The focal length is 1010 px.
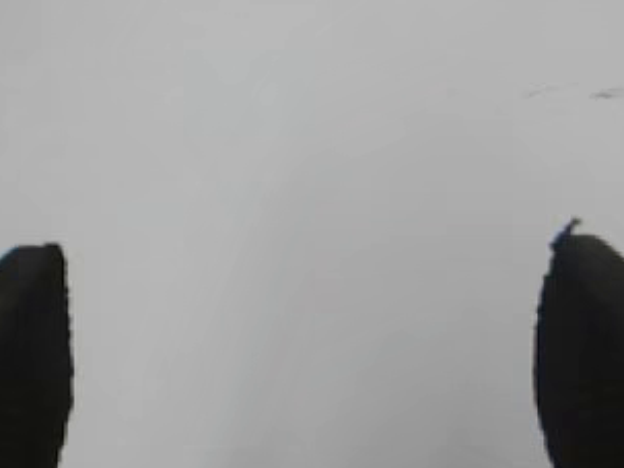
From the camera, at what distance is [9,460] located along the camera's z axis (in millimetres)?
100

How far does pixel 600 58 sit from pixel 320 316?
0.435 feet

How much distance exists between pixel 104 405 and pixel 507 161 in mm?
142

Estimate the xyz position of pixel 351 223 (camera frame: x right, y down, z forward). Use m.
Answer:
(0.012, -0.003, 0.311)

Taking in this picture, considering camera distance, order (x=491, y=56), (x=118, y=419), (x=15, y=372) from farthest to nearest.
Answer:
(x=491, y=56) > (x=118, y=419) > (x=15, y=372)

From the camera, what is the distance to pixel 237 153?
1.047 ft

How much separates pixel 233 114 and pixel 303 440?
0.10m

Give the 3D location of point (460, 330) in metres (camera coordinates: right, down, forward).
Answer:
(0.043, 0.028, 0.299)

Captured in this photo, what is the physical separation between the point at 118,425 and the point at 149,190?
0.233ft

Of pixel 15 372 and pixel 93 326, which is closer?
pixel 15 372

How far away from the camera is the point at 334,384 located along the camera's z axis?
0.29 m

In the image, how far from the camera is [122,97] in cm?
32.7

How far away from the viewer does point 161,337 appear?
0.29 meters

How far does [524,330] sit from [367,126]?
8.0 centimetres

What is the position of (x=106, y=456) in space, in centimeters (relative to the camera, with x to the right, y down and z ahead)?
(-5.5, 5.9, 28.2)

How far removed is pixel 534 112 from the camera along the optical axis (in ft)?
1.08

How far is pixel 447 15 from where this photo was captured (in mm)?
343

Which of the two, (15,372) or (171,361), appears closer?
(15,372)

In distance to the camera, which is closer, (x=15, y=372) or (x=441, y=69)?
(x=15, y=372)

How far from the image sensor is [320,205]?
0.31 m

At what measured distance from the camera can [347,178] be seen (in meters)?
0.32

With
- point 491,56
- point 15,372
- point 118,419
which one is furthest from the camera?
point 491,56

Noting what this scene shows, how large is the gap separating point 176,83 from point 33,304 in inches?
9.12
